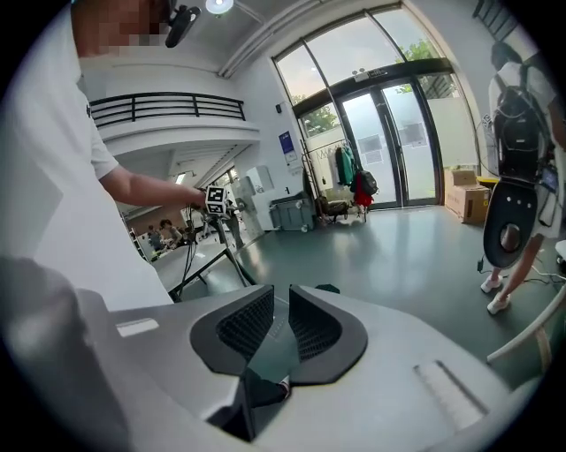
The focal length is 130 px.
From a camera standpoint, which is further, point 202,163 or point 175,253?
point 202,163

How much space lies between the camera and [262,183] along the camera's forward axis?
10.712 feet

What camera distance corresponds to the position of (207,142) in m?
2.190

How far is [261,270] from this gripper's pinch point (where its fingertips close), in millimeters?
1915

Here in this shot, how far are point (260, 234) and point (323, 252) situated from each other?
2305 mm

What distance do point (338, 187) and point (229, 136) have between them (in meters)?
2.436

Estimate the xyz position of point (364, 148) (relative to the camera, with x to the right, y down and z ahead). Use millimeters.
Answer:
(1585, -1398, 2194)

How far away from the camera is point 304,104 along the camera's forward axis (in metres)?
2.363

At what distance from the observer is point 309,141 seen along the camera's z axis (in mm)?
2736

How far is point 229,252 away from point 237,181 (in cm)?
305.6

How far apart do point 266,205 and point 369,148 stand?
8.376 feet

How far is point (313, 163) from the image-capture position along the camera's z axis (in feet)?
8.605

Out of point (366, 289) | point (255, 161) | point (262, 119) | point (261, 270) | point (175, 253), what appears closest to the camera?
point (366, 289)

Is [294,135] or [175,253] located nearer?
[175,253]

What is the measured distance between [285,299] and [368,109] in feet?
10.992

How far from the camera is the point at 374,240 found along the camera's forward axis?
1619 mm

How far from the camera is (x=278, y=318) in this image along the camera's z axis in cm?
103.1

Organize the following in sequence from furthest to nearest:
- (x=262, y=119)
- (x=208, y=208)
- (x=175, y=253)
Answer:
(x=262, y=119) > (x=175, y=253) > (x=208, y=208)

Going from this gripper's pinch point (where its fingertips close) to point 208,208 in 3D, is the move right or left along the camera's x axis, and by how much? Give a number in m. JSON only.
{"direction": "left", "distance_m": 0.260}

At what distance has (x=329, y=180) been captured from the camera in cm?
258.0

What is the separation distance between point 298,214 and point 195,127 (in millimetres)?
2626

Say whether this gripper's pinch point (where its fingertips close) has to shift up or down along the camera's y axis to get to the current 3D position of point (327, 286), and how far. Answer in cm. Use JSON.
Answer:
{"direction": "down", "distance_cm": 43.8}

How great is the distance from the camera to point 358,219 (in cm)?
241.2

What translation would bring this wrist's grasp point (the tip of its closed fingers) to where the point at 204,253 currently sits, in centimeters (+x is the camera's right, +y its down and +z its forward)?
(-64.6, 22.6, 89.6)

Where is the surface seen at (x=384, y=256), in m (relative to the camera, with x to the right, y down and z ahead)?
(1.138, 0.409, 1.277)

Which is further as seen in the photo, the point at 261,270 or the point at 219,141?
the point at 219,141

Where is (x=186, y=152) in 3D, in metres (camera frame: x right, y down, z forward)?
(-2.296, -1.611, 2.554)
